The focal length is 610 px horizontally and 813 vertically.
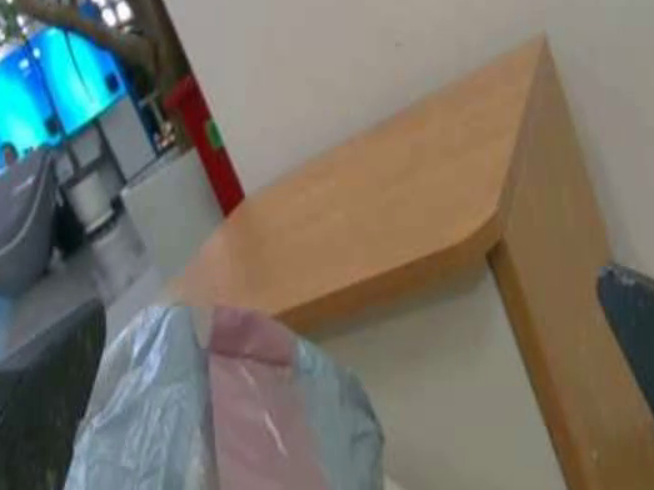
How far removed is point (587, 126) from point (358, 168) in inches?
10.13

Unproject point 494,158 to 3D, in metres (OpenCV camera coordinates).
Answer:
(0.112, -0.044, 0.416)

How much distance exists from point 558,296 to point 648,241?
13.07 inches

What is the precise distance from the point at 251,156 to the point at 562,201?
44.1 cm

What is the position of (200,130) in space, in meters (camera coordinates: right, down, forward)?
(-0.217, -0.147, 1.037)

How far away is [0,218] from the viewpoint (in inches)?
214.59

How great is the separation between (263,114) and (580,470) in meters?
0.533

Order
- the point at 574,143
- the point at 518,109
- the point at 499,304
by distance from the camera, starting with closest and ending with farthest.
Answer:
the point at 499,304 < the point at 518,109 < the point at 574,143

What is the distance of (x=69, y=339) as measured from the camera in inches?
4.39

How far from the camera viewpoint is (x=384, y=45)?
713 millimetres

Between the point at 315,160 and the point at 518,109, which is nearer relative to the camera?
the point at 518,109

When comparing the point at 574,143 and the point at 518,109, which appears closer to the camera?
the point at 518,109

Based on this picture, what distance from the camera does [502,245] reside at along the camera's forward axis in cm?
35.1

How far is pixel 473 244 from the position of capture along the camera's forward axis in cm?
34.0

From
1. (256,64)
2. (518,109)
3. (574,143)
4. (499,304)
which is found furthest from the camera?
(256,64)

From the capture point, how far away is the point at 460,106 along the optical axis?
1.882 ft

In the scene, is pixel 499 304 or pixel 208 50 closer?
pixel 499 304

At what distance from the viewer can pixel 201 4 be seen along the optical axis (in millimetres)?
778

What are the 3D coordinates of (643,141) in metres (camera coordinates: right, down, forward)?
(0.332, -0.082, 0.654)

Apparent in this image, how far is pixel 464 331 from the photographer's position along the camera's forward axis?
1.251ft

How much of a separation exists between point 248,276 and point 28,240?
5.679 meters

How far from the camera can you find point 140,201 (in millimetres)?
1218

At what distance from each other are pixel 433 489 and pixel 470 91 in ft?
0.986
